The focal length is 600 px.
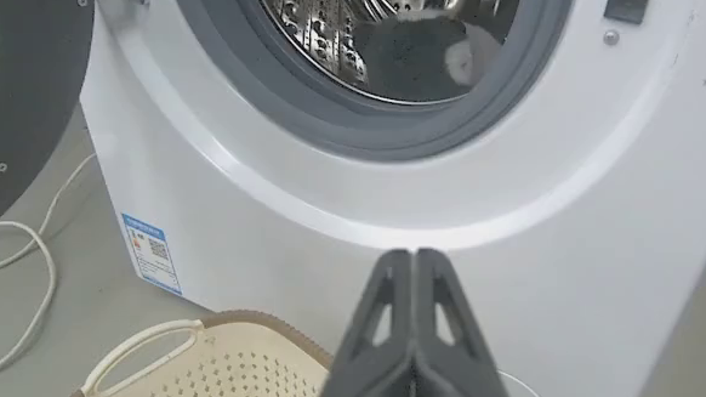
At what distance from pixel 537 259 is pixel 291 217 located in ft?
0.778

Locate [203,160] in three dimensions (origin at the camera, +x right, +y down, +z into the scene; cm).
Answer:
(-14.6, -3.6, 59.7)

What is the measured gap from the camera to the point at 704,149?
338 millimetres

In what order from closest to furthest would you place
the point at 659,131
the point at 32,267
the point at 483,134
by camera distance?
the point at 659,131
the point at 483,134
the point at 32,267

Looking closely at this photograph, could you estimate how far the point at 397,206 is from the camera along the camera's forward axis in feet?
1.681

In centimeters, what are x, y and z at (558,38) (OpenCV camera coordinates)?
(13.1, -10.2, 37.6)

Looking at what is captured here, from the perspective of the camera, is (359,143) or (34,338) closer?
(359,143)

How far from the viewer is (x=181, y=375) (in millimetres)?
579

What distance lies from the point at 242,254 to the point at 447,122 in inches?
11.81

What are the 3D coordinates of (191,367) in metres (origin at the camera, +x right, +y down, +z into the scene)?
(-0.158, 0.164, 0.583)

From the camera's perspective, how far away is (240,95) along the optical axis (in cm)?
55.1

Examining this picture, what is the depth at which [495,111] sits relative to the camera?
16.47 inches

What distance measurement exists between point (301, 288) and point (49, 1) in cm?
33.6

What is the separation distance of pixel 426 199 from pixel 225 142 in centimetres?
21.6

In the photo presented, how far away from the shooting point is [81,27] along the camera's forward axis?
20.32 inches

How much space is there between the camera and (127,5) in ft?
1.824

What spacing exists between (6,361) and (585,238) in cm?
68.7

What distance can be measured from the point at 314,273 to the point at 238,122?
164 mm

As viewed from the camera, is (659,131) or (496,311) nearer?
(659,131)

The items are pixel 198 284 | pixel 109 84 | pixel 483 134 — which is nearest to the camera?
pixel 483 134

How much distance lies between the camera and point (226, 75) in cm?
55.0

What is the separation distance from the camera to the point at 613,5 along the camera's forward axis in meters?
0.344

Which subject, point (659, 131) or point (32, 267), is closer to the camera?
point (659, 131)
